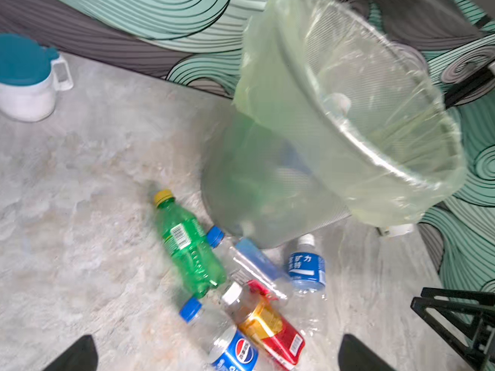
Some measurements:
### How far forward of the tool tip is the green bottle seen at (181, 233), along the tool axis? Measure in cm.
Around 24.0 cm to go.

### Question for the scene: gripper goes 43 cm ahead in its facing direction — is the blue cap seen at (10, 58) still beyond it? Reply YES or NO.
NO

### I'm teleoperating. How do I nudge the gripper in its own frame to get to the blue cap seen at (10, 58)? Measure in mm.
Shift 273 mm left, 93 mm up and 325 mm forward.

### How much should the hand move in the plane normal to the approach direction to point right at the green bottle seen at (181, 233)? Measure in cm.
Move 4.7 cm left and 11.3 cm down.

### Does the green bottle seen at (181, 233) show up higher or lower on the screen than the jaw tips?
The green bottle seen at (181, 233) is higher in the picture.

